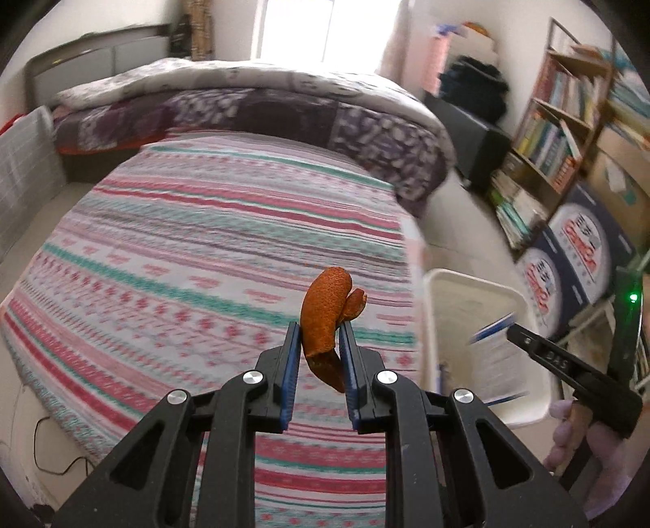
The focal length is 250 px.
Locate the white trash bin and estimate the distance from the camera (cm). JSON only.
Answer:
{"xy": [446, 301], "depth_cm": 35.9}

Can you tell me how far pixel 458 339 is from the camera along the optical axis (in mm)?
433

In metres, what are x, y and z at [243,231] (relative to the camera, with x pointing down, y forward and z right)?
(-0.050, 0.314, -0.101)

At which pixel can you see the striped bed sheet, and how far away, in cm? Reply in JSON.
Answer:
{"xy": [195, 251], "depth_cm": 28.3}

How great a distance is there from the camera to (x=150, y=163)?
0.398m

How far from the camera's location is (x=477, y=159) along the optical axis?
101.0cm

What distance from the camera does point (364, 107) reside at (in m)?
0.550

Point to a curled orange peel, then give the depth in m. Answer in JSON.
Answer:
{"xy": [327, 317], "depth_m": 0.105}

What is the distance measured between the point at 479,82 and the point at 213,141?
5.911 ft

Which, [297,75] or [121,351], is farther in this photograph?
[297,75]

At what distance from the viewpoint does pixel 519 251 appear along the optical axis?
2.651 ft

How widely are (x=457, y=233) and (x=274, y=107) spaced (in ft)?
2.579

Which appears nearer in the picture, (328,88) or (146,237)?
(146,237)

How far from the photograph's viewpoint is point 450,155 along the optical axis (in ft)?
2.118

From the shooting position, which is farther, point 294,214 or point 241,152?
point 241,152

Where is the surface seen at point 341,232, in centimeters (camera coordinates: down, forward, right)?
(-5.1, 34.2, 2.9)

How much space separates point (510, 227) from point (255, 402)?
114.0 centimetres

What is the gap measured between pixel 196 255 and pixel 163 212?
12.0 cm

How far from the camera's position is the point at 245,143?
0.482 m

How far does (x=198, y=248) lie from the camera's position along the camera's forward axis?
286 millimetres
